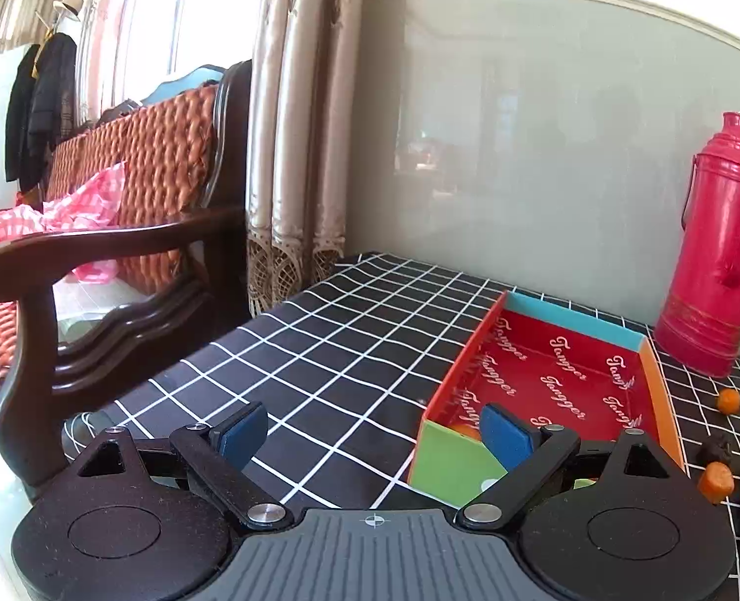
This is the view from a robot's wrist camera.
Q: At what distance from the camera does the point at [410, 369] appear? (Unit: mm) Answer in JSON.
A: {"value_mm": 324}
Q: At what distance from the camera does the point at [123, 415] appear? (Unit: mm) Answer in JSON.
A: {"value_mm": 226}
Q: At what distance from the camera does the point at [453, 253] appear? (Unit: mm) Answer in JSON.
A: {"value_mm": 627}
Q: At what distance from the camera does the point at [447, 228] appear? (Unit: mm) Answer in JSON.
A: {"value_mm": 619}
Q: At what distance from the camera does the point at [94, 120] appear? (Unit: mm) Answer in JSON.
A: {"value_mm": 1129}
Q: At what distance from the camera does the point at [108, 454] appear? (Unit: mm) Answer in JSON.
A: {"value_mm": 72}
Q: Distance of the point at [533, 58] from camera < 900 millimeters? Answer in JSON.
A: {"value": true}
